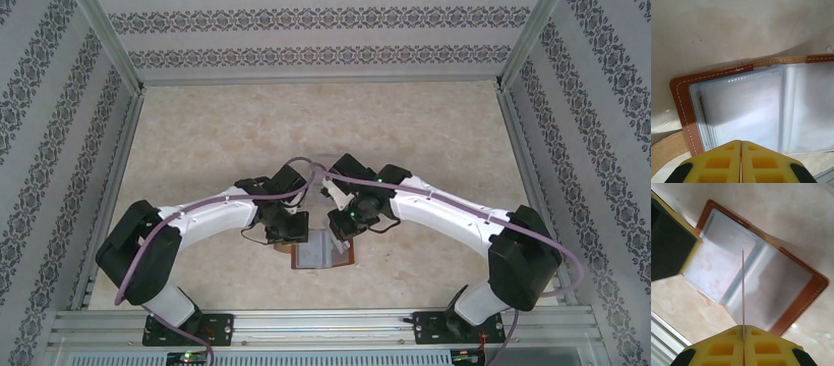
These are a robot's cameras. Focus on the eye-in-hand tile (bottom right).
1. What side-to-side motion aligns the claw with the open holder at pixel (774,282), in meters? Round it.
0.03 meters right.
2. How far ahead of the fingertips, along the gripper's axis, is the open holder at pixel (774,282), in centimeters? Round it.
Around 7 centimeters.
